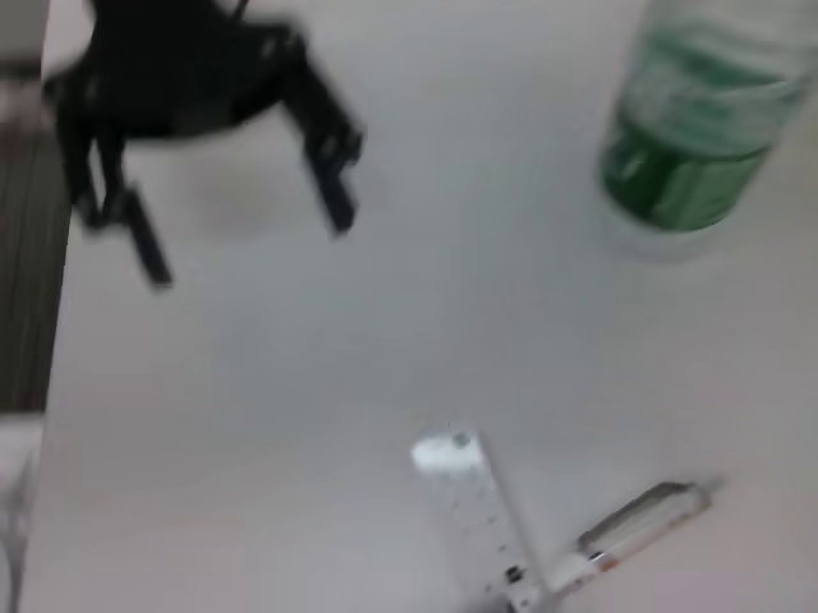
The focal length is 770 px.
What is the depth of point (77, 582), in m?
0.282
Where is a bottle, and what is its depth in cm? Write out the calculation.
Location: (720, 75)
Opposite edges: (625, 81), (780, 128)
Size in pixels = sqrt((780 - 625)^2 + (128 - 81)^2) = 162 px
True size ≈ 5.5 cm
Depth = focal length * true size / size in pixels = 770 * 5.5 / 162 = 26.1 cm
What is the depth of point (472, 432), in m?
0.304
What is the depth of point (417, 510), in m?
0.292
